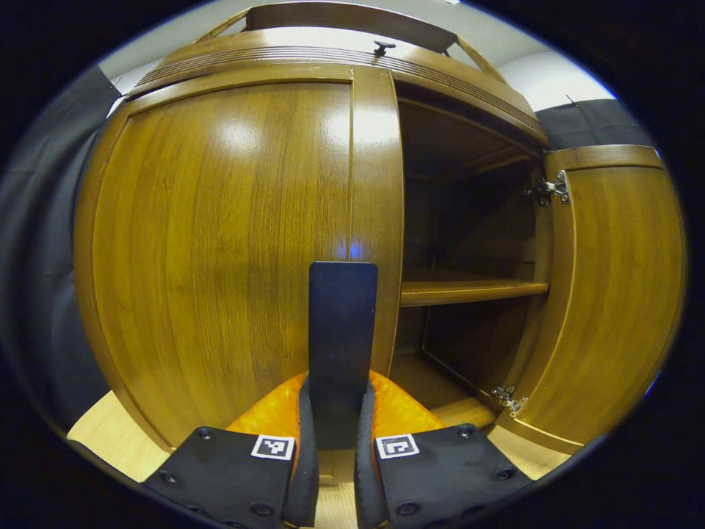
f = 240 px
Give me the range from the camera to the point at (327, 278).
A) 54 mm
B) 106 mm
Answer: B) 106 mm
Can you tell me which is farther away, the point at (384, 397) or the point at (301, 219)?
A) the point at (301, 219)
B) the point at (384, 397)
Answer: A) the point at (301, 219)
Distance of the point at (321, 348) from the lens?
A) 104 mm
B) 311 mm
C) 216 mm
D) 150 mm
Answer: A) 104 mm
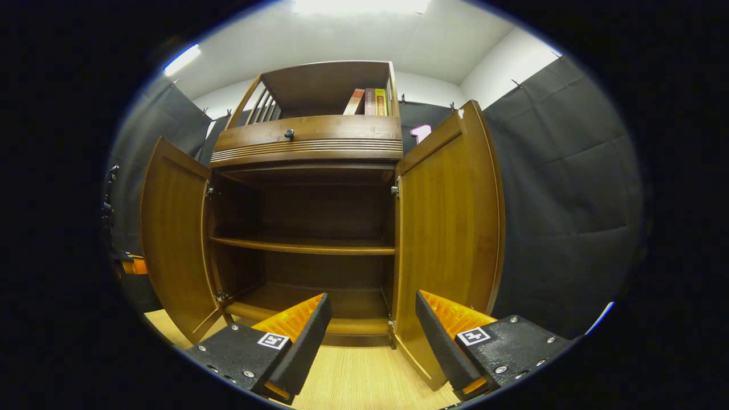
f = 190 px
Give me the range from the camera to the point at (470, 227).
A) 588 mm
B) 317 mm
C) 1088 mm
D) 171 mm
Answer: D) 171 mm
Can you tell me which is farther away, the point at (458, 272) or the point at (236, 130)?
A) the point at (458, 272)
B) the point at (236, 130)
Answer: B) the point at (236, 130)
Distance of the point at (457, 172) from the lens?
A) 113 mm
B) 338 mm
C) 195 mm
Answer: C) 195 mm
